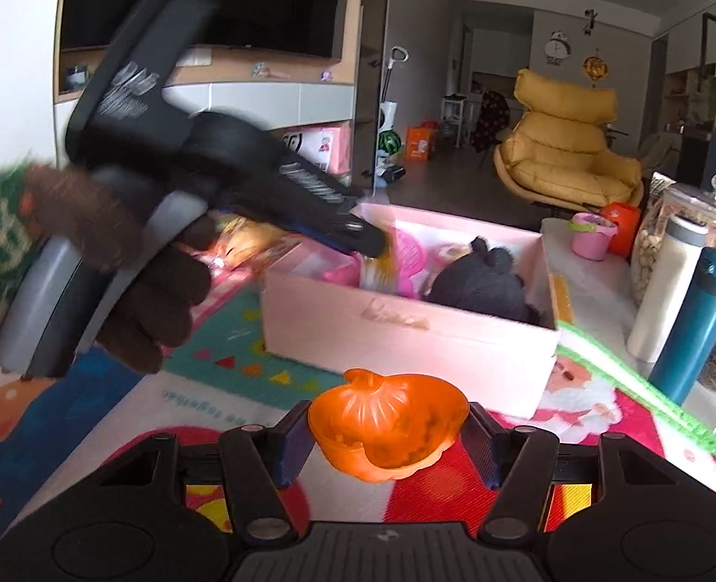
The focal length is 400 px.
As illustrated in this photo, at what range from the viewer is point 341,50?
6.437ft

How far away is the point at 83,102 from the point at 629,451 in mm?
184

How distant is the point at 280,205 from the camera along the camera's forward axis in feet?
0.528

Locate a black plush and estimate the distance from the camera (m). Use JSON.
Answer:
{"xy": [480, 284], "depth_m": 0.272}

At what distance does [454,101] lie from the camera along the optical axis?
4.989 m

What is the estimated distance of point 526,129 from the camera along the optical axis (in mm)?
2021

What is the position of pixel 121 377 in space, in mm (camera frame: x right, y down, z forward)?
(-179, 62, 262)

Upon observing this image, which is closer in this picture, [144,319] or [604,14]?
[144,319]

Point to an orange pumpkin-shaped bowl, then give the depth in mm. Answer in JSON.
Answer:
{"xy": [388, 425], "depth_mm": 127}

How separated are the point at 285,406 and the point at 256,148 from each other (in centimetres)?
16.9

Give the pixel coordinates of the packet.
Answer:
(377, 271)

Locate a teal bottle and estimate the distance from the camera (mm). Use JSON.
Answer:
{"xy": [697, 328], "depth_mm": 343}

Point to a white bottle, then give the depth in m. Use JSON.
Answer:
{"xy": [665, 284], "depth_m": 0.447}

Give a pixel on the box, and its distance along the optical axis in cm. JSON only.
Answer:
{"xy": [410, 344], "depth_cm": 24.9}

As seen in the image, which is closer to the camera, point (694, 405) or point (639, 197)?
point (694, 405)

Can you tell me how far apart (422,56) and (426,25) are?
37.9cm

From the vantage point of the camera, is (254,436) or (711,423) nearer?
(254,436)

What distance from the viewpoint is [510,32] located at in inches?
180.57

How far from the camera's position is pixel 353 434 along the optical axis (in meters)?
0.124

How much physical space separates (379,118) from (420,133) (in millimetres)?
1678

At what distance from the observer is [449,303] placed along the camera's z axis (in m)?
0.284

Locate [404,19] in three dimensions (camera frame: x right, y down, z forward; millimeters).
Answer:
(380, -2559, 3169)

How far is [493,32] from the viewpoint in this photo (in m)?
4.697
